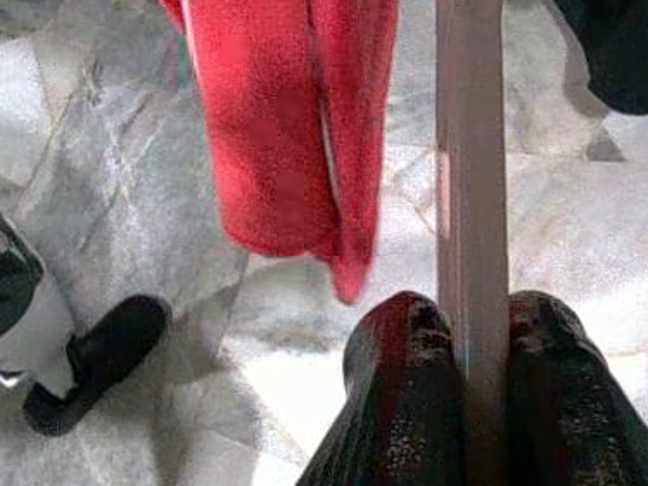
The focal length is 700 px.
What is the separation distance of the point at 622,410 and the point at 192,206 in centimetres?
85.8

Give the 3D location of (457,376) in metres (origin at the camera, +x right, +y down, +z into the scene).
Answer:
(0.015, 0.015, 0.075)

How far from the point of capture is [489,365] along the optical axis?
0.076 m

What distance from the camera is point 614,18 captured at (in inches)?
27.67

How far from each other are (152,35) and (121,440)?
53.6cm

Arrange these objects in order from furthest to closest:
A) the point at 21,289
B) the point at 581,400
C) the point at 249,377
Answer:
the point at 249,377 > the point at 21,289 > the point at 581,400

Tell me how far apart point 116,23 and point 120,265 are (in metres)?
0.352

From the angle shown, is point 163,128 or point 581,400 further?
point 163,128

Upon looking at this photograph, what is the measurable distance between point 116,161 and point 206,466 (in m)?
0.402

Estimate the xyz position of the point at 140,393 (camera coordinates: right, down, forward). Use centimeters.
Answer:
(-20.7, 17.3, 82.2)

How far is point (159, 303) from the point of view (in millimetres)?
849

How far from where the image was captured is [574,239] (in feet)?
2.807

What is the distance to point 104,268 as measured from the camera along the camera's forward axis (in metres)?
0.882

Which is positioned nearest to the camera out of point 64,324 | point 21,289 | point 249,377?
point 21,289

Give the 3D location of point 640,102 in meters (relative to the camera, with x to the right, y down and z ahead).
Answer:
(0.349, -0.155, 0.741)

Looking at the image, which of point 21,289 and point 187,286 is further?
point 187,286

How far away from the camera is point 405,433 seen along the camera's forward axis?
64 mm

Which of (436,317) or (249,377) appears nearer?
(436,317)

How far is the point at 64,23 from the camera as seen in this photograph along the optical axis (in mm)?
1017

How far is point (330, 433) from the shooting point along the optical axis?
71mm

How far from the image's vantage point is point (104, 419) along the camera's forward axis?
816 mm

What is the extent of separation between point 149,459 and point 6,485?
15.6cm

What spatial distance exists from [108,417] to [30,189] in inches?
12.33
